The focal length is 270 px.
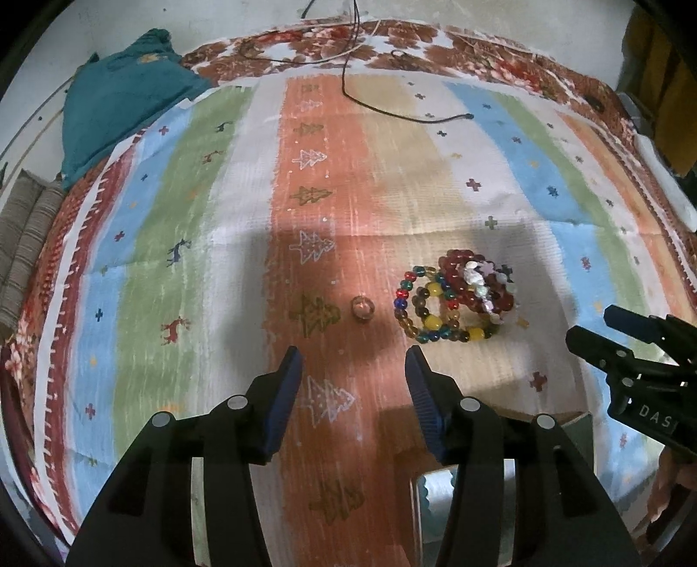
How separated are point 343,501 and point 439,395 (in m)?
0.14

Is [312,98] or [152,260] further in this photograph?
[312,98]

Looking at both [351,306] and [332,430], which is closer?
[332,430]

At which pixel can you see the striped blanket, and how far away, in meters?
(174, 262), 0.229 meters

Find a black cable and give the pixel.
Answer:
(391, 114)

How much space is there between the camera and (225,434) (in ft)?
0.20

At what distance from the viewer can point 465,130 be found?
331 mm

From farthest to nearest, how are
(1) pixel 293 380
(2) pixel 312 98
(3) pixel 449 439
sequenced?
1. (2) pixel 312 98
2. (1) pixel 293 380
3. (3) pixel 449 439

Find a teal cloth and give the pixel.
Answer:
[118,109]

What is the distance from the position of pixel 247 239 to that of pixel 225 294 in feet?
0.19

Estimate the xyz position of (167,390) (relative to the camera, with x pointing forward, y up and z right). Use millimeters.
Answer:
(180, -89, -162)

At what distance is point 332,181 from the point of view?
0.905 feet

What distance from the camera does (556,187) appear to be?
29.0cm

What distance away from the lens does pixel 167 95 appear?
35.9 cm

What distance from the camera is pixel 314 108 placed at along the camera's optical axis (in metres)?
0.34

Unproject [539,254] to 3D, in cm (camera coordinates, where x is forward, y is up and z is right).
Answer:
(24.2, 3.7, 20.5)

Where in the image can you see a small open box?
(580, 436)

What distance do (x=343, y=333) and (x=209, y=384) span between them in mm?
119

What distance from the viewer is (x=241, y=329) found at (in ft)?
0.67

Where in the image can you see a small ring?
(363, 308)

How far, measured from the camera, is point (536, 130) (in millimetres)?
365

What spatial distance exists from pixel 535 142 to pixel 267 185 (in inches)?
17.60
